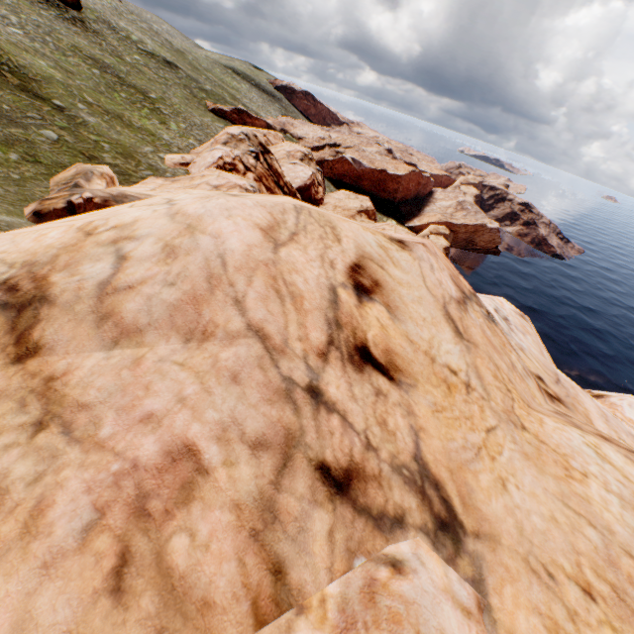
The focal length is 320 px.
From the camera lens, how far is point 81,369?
3307 mm

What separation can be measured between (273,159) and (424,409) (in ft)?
158

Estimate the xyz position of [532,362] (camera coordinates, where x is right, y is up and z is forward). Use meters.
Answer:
(6.96, -1.46, 10.23)

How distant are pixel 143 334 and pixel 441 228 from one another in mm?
77669

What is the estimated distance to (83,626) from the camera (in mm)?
2119

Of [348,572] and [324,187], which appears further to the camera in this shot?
[324,187]

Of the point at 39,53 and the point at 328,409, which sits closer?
the point at 328,409

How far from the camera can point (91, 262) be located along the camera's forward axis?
4109 mm

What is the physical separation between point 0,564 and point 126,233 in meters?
3.76

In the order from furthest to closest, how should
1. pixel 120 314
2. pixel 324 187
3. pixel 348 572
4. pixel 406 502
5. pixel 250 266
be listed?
pixel 324 187 > pixel 250 266 > pixel 120 314 > pixel 406 502 > pixel 348 572

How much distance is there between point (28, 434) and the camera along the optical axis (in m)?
2.80

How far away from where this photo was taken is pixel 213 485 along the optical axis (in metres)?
2.82

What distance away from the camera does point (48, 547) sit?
2287 millimetres

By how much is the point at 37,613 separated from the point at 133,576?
55 centimetres

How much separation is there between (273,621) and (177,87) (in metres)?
75.7

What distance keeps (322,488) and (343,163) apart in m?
75.3

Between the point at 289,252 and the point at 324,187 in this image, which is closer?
the point at 289,252

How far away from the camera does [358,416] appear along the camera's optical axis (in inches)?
150

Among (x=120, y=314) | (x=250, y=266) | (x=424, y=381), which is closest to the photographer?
(x=120, y=314)

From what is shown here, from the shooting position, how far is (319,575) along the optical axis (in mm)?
2674

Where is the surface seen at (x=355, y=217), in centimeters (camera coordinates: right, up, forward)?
(682, 1779, 5666)

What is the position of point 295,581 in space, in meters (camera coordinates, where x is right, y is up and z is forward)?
(-0.17, -2.17, 2.60)

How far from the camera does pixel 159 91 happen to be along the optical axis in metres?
51.3
